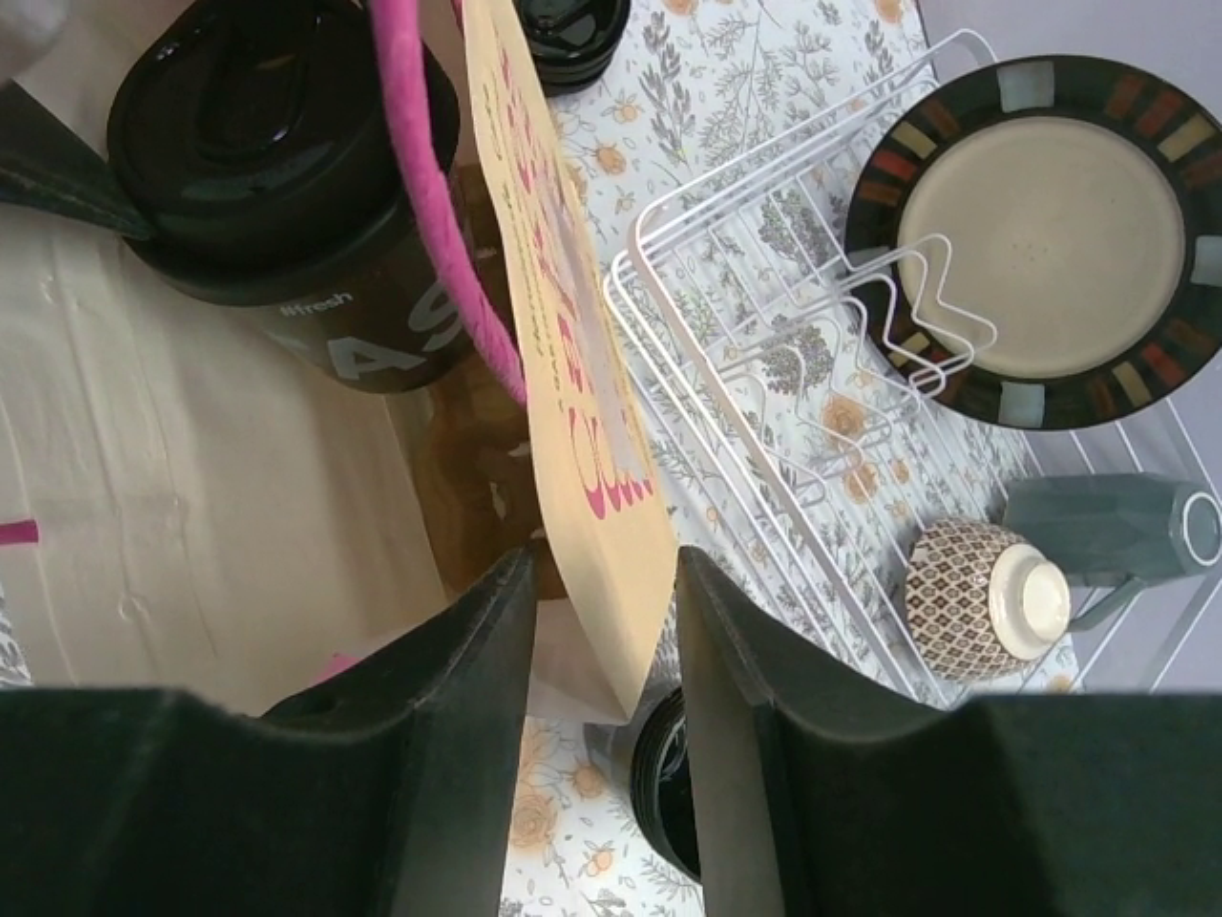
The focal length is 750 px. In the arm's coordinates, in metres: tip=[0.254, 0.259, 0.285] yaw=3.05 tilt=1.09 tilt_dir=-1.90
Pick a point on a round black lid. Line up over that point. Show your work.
Round black lid: pixel (249, 138)
Going straight down, the gripper lands at: (397, 581)
Error right in the image: about -0.072 m
Error up in the image: about 0.098 m
Image right, in the arm's axes = (cos(yaw), sin(yaw)) = (cos(3.05), sin(3.05)) = (-0.996, 0.091)
Image up, in the arm's axes = (-sin(yaw), cos(yaw)) = (-0.091, -0.996)
Move = error right * image right + error up * image up = -0.072 * (-0.996, 0.091) + 0.098 * (-0.091, -0.996) = (0.063, -0.104) m
Target = tip + move = (0.254, 0.259) + (0.063, -0.104) = (0.317, 0.155) m
Distance to move = sqrt(0.063^2 + (-0.104)^2) = 0.122 m
Already lined up (within 0.02 m)? 0.122 >= 0.02, so no
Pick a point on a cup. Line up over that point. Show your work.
Cup: pixel (986, 600)
Going straight down, the gripper lands at: (397, 581)
Error right in the image: about 0.347 m
Error up in the image: about -0.011 m
Image right, in the arm's axes = (cos(yaw), sin(yaw)) = (cos(3.05), sin(3.05)) = (-0.996, 0.091)
Image up, in the arm's axes = (-sin(yaw), cos(yaw)) = (-0.091, -0.996)
Move = error right * image right + error up * image up = 0.347 * (-0.996, 0.091) + (-0.011) * (-0.091, -0.996) = (-0.345, 0.043) m
Target = tip + move = (0.254, 0.259) + (-0.345, 0.043) = (-0.091, 0.302) m
Distance to move = sqrt((-0.345)^2 + 0.043^2) = 0.348 m
Already lined up (within 0.02 m)? 0.348 >= 0.02, so no
